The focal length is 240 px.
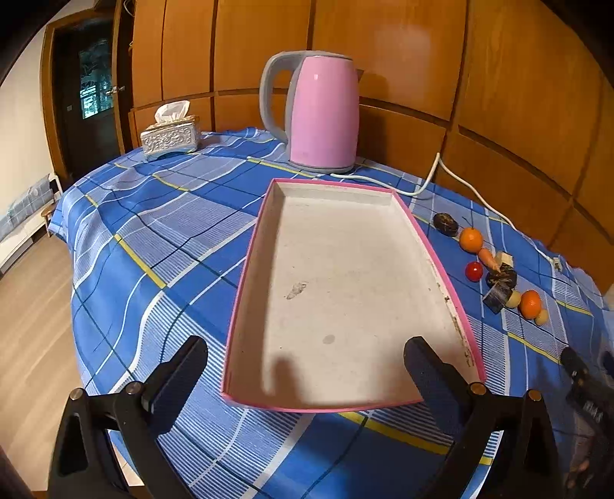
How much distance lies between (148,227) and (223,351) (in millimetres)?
228

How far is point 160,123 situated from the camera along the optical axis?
1.602 feet

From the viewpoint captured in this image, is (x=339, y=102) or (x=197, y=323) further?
(x=339, y=102)

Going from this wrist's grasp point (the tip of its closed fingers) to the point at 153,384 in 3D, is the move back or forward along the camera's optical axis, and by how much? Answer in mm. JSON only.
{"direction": "back", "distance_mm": 66}

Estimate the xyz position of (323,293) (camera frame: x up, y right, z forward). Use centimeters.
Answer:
(-2.3, 1.7, 21.6)

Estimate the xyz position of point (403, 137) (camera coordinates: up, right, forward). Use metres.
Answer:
(0.313, 0.235, 0.466)

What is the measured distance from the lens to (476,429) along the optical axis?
0.142 feet

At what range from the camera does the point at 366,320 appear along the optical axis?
0.20 metres

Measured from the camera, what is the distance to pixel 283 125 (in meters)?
0.59

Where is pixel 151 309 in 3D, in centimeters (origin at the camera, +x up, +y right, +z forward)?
(-4.0, -15.0, 19.1)

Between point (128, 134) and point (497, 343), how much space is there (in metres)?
2.21

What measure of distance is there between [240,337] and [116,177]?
594mm

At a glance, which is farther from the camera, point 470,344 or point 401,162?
point 401,162

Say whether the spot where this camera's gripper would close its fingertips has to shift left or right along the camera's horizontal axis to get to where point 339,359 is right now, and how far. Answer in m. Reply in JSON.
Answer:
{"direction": "right", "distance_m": 0.026}

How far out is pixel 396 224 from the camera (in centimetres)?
30.8

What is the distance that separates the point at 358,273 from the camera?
0.781 feet

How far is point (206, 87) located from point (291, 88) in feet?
1.78

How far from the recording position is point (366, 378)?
0.520 feet

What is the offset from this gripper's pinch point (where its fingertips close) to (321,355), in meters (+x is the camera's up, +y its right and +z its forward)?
(-0.032, 0.012, 0.040)

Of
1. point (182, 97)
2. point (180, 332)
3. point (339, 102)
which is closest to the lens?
point (180, 332)

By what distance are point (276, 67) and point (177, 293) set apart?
0.40 m

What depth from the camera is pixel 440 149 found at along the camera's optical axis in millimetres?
436

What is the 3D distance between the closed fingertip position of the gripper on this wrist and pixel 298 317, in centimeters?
6.5

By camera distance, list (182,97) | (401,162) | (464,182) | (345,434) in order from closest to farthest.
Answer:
(345,434) → (464,182) → (401,162) → (182,97)

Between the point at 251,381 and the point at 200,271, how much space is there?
0.418ft

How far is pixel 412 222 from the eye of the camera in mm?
275

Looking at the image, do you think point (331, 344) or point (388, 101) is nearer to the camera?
point (331, 344)
